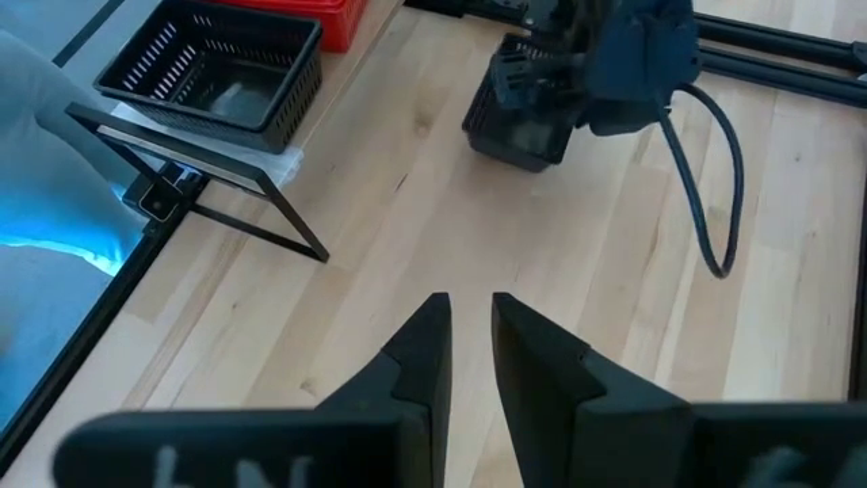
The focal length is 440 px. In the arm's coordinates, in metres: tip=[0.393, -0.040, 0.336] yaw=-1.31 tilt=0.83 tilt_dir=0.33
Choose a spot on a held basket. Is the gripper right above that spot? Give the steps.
Held basket: at (522, 129)
Spot straight below the gripper: (471, 421)
Offset right in the image: about 0.065 m
Offset up in the image: about 0.298 m
Image right, in the arm's axes = (cos(yaw), sin(yaw)) = (cos(-1.31), sin(-1.31)) = (0.258, -0.966)
Image up, in the arm's axes = (-sin(yaw), cos(yaw)) = (0.966, 0.258)
Move = offset right * image right + offset up * image up = 0.065 * (0.258, -0.966) + 0.298 * (0.966, 0.258) = (0.305, 0.014) m
Goal = tip + move = (0.393, -0.040) + (0.305, 0.014) = (0.698, -0.026) m
Length of the move = sqrt(0.305^2 + 0.014^2) = 0.305 m
Lined up (within 0.02 m)? 0.305 >= 0.02, so no
